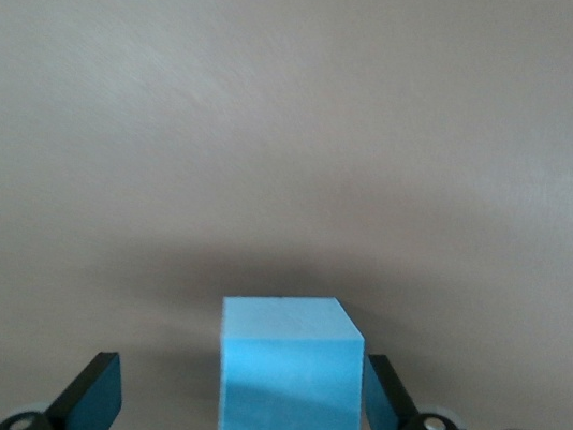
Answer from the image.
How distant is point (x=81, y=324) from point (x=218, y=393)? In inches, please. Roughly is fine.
3

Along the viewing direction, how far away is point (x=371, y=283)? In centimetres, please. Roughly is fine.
23

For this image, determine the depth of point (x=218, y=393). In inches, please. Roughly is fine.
9

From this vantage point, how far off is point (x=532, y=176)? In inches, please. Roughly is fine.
9

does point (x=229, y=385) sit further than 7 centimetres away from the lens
Yes

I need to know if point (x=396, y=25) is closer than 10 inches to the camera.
Yes

